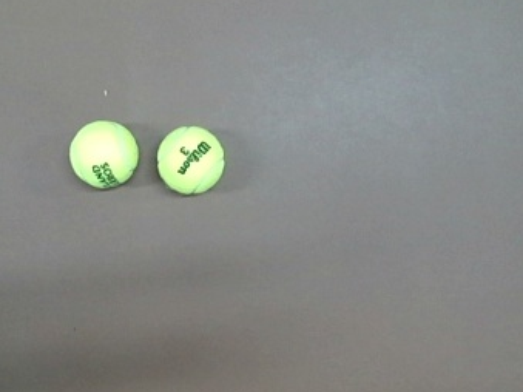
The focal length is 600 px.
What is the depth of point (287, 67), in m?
0.62
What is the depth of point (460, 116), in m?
0.63
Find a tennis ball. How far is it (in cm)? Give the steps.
Pixel: (102, 148)
Endpoints: (70, 154), (138, 154)
Span in the image = 138 - 70 = 68 px
True span ≈ 6.8 cm
Depth = focal length × true span / span in the image = 600 × 6.8 / 68 = 60.0 cm
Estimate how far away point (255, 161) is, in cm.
64.0
